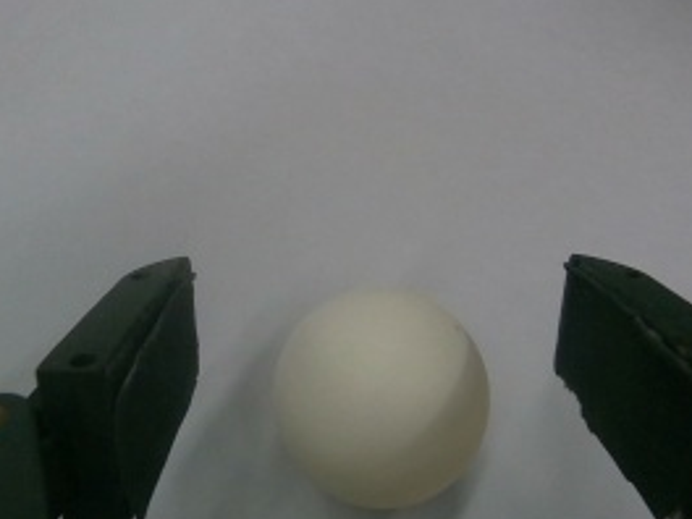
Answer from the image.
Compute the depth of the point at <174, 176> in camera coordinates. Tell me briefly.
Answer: The distance between the lens and the point at <174, 176> is 6.4 inches.
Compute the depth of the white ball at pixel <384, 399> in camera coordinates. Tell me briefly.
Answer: The distance between the lens and the white ball at pixel <384, 399> is 3.7 inches.
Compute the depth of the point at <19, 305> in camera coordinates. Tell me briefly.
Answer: The distance between the lens and the point at <19, 305> is 5.2 inches.
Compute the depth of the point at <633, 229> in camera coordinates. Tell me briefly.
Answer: The distance between the lens and the point at <633, 229> is 6.9 inches.
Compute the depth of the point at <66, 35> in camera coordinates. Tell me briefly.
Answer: The distance between the lens and the point at <66, 35> is 7.6 inches.
